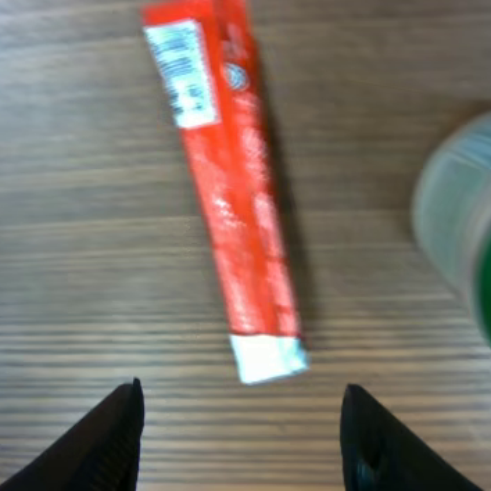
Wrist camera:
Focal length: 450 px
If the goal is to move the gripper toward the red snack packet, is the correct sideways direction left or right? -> Left.
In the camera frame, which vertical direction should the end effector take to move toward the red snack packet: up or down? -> Up.
